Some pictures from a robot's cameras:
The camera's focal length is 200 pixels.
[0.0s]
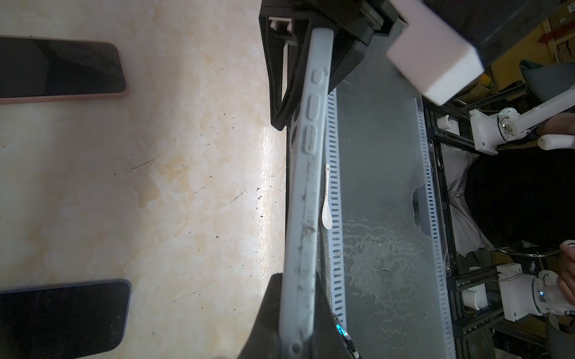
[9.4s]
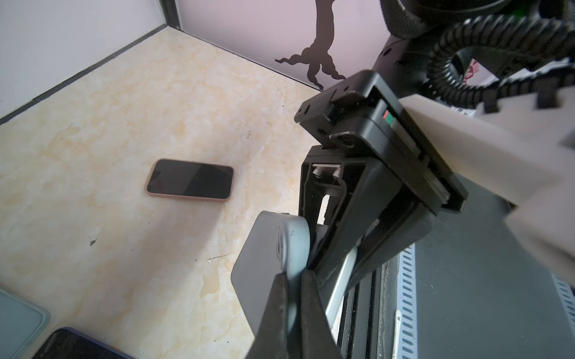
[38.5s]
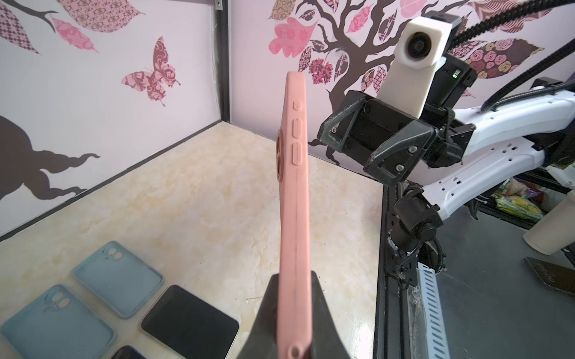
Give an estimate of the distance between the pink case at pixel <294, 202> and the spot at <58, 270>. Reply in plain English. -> It comes to 0.534m.
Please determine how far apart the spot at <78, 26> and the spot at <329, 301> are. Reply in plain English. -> Close to 0.749m.
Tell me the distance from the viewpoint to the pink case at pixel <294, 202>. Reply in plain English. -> 0.076m or so.
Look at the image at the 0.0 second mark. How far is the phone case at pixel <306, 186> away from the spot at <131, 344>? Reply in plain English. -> Straight line: 0.331m.
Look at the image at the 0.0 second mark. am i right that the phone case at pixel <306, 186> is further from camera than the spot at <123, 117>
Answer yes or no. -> No
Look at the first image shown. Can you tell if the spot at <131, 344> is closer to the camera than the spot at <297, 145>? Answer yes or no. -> No
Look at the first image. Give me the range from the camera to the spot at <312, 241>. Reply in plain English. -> It's 0.067m away.
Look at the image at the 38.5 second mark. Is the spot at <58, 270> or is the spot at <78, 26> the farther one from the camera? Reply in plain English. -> The spot at <78, 26> sits farther back.
